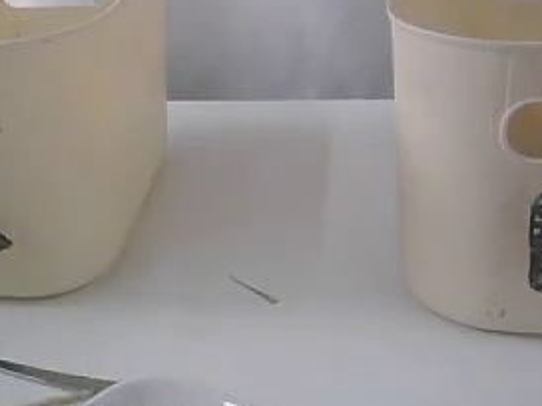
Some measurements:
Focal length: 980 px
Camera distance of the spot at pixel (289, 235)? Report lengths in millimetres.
about 591 millimetres
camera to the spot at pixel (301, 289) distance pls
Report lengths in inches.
about 21.1 inches
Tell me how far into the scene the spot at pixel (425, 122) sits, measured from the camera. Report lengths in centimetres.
about 45.4 centimetres
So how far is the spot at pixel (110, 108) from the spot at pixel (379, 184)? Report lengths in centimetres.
about 20.3 centimetres
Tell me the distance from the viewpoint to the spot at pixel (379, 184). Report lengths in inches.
about 25.4 inches
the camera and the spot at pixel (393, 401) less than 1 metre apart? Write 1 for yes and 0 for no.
1
